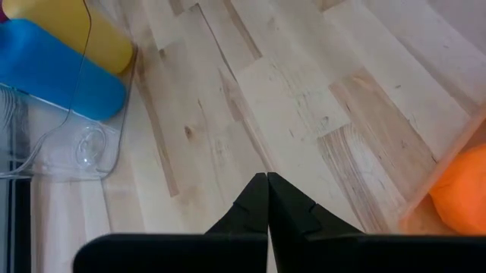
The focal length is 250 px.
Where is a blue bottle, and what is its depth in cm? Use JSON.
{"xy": [44, 69], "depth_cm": 26.2}
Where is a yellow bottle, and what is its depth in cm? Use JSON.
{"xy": [59, 15], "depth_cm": 28.2}
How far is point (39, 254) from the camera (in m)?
0.33
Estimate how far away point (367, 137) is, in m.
0.24
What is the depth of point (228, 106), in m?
0.30
